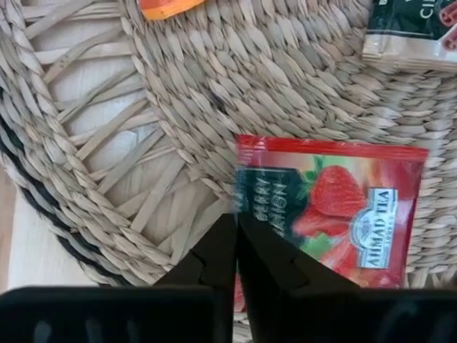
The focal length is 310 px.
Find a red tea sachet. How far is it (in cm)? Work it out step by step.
Location: (327, 219)
Edge pixels: (238, 205), (413, 218)
Size in pixels = sqrt((413 - 238)^2 + (218 - 205)^2) = 175 px
Actual size: about 6.8 cm
Distance = focal length * actual size / size in pixels = 310 * 6.8 / 175 = 12.0 cm
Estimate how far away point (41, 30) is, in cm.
11.5
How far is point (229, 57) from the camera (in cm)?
11.6
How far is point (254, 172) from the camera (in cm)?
11.4
